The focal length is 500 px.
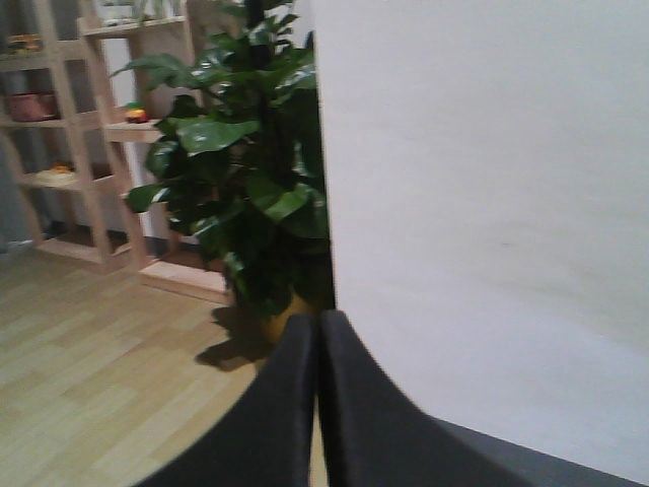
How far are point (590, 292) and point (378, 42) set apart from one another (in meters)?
0.668

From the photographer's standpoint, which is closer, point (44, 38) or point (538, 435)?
point (538, 435)

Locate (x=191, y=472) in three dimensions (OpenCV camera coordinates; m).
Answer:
(-0.015, 0.030, 0.061)

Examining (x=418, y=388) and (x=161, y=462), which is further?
(x=161, y=462)

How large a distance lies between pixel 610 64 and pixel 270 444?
99.5 cm

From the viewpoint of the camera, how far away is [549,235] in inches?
39.94

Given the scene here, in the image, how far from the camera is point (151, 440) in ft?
4.915

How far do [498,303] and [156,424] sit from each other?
1089 mm

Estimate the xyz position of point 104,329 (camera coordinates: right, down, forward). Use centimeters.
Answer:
(-89.2, 45.6, 216.3)

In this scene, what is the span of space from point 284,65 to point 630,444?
1.314m

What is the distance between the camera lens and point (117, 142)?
2502 millimetres

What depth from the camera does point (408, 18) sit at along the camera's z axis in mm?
1026

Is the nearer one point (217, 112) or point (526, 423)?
point (526, 423)

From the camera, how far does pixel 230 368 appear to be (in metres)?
1.805

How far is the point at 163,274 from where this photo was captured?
249.8 cm

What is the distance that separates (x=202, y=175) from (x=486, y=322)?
2.838 feet

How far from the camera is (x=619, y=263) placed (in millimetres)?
964

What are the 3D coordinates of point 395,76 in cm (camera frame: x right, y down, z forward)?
(17.4, -31.0, 107.7)

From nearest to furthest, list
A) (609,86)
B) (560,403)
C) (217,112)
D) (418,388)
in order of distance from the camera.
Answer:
(609,86), (560,403), (418,388), (217,112)

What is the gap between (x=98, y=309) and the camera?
2340 mm

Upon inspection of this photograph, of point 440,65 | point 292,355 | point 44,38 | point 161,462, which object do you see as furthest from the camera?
point 44,38

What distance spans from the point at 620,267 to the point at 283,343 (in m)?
1.047

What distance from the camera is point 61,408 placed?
1673mm
